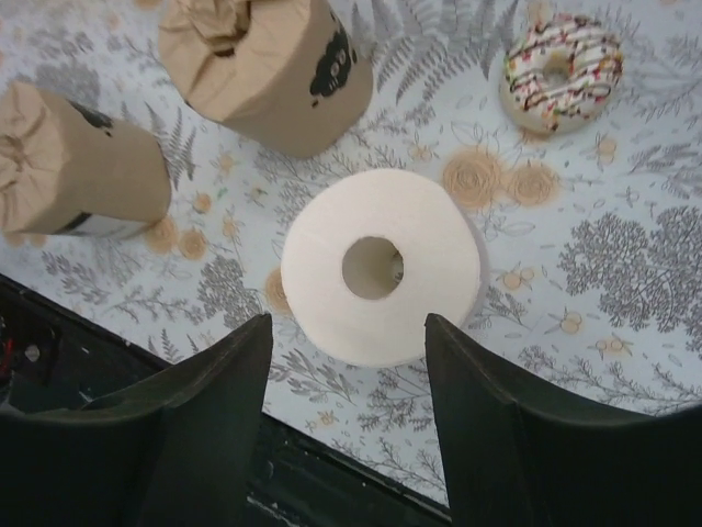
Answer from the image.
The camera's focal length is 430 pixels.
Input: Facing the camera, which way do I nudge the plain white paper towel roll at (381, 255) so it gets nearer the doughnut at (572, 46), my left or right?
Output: left
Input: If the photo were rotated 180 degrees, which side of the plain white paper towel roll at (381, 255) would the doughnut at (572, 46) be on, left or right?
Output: left
